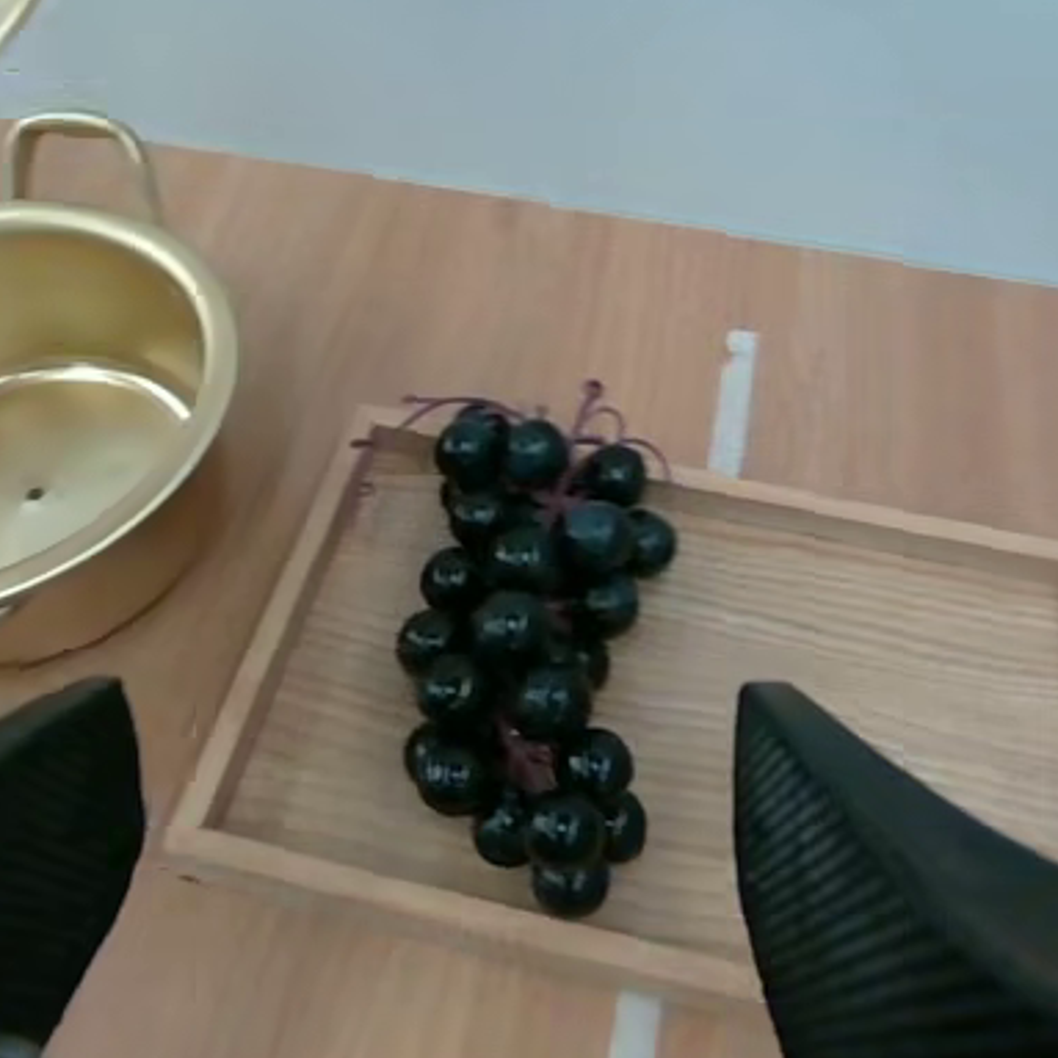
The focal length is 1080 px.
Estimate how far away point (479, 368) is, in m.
0.423
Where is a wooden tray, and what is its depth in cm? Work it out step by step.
Position in the image: (965, 642)
Opposite edges: (636, 988), (735, 481)
Size in pixels = √((735 - 636)² + (988 - 481)²) = 517 px
True size ≈ 15.9 cm
Depth = focal length × true size / size in pixels = 1080 × 15.9 / 517 = 33.2 cm
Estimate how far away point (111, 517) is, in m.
0.294
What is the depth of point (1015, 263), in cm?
45.4
